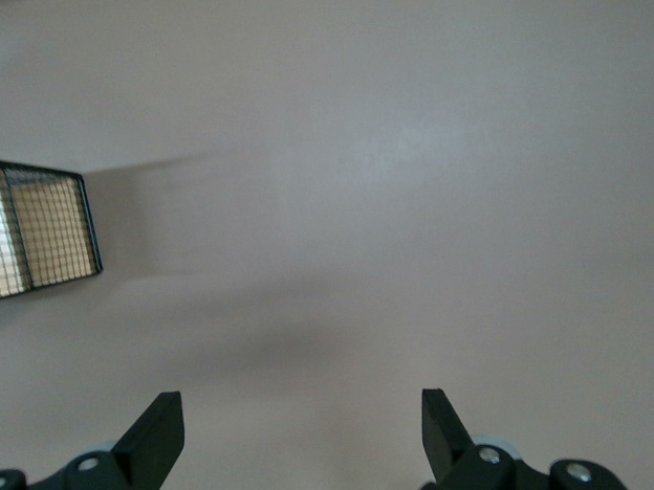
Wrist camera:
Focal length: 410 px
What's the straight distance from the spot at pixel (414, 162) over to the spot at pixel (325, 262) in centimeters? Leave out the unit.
20.1

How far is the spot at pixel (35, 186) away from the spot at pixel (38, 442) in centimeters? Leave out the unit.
44.4

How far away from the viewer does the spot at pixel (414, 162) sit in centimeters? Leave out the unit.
60.3

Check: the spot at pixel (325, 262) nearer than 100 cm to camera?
yes

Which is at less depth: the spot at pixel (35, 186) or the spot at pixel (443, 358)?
spot at pixel (35, 186)

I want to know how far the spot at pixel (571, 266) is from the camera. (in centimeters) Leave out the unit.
60.9

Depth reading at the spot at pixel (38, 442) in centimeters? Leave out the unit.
67.8

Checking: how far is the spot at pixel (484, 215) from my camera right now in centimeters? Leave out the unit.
60.6

